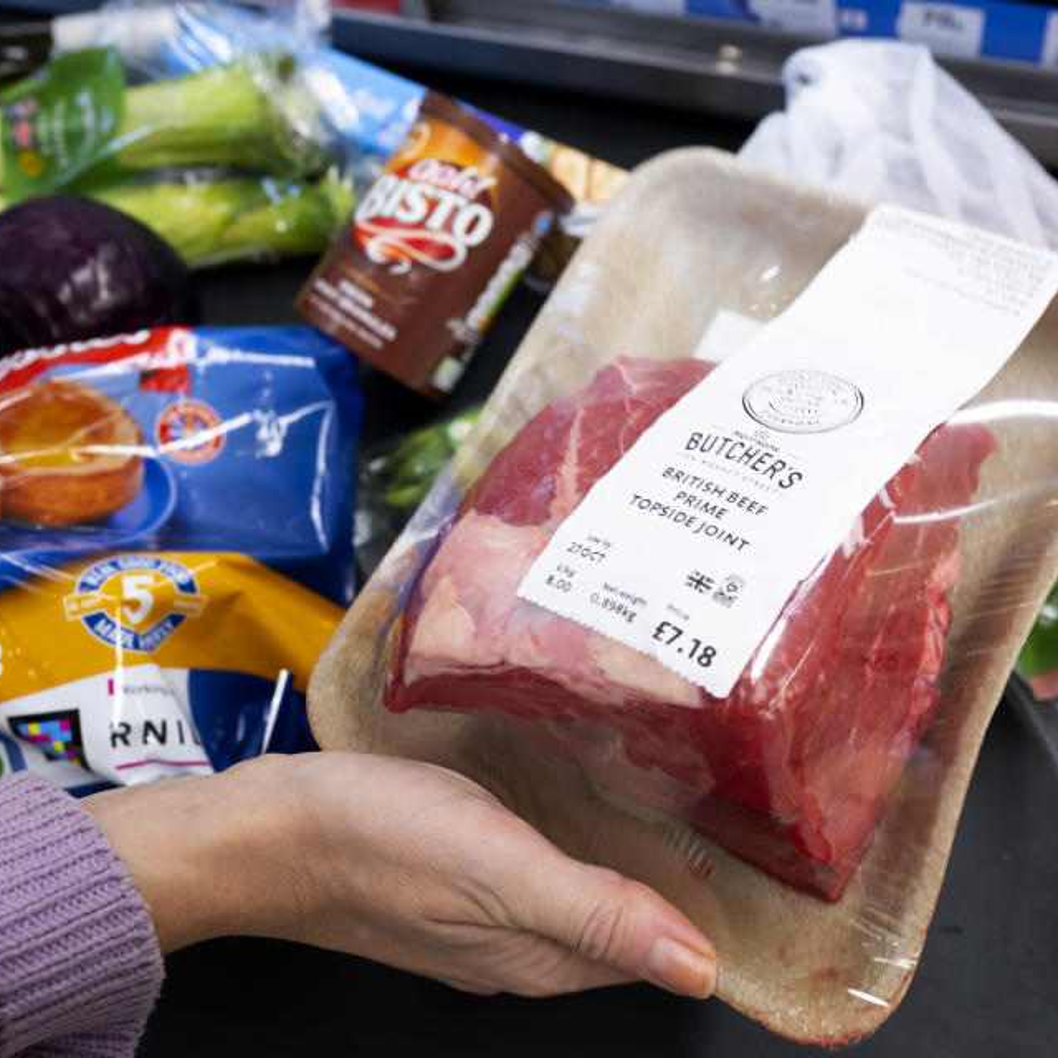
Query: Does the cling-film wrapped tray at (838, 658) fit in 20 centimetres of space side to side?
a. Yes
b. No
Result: a.
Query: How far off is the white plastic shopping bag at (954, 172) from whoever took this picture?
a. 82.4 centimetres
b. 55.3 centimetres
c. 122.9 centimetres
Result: b.
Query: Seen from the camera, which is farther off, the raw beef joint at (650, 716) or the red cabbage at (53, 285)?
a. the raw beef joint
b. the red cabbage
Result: b.
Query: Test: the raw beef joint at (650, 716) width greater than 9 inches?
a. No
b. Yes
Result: a.
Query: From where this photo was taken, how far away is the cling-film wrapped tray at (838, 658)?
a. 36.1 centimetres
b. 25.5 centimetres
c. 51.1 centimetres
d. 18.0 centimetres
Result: a.
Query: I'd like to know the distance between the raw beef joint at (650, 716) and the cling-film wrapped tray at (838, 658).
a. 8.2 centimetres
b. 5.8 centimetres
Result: b.
